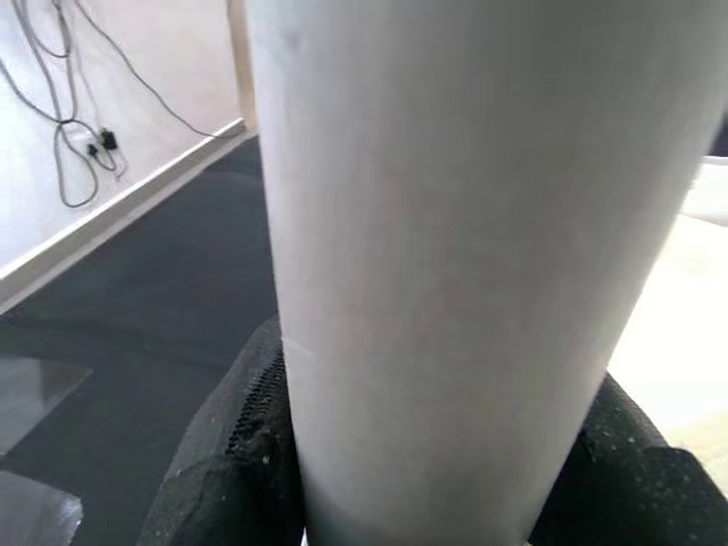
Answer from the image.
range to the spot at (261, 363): 6.9 cm
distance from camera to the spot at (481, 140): 3.9 cm
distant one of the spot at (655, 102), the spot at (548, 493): the spot at (548, 493)
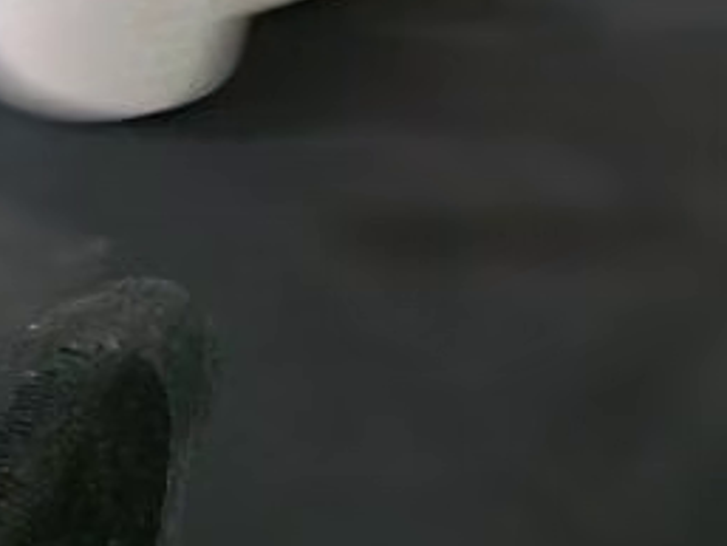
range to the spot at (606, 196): 27.8 cm
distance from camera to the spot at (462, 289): 24.6 cm
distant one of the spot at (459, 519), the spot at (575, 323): the spot at (575, 323)
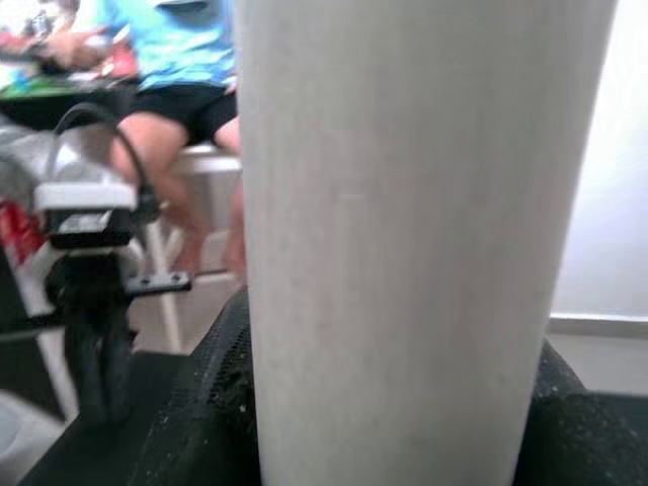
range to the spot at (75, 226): 25.3 cm
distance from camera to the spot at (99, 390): 23.5 cm
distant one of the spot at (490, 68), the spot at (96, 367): the spot at (96, 367)
